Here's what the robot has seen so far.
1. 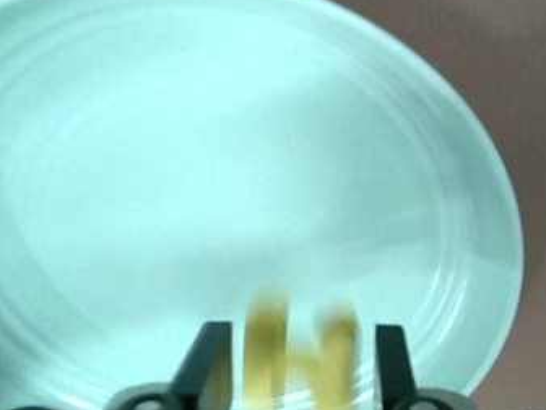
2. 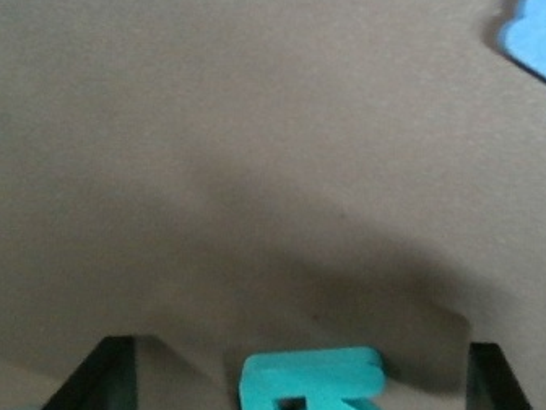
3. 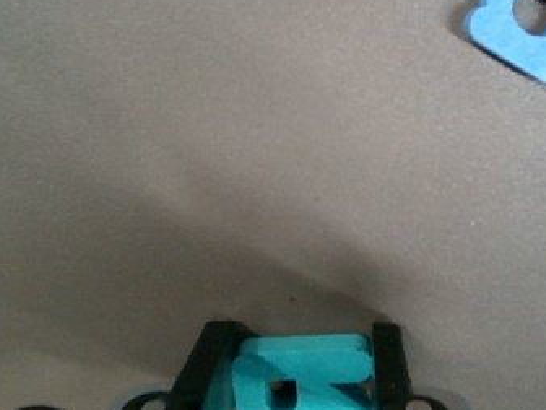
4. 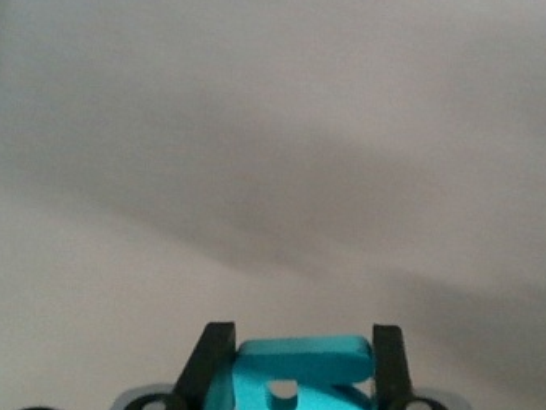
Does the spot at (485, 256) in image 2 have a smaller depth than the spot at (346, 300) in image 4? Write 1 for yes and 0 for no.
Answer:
1
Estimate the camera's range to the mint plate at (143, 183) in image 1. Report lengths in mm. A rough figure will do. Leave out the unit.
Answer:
207
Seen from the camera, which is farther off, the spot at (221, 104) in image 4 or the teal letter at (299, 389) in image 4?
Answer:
spot at (221, 104) in image 4
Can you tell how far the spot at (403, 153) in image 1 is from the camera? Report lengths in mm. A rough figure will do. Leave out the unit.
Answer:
191
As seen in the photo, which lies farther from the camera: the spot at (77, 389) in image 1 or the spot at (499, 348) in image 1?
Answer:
spot at (77, 389) in image 1
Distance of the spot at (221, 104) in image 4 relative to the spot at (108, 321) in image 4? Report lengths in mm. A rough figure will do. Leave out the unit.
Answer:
108
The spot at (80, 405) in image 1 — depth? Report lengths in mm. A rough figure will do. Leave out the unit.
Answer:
257
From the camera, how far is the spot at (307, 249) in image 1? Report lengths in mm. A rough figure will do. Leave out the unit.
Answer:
216
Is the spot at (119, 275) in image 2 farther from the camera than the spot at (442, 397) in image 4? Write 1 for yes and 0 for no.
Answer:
0
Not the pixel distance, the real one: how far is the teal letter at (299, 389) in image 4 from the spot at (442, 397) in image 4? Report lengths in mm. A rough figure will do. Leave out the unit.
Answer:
101
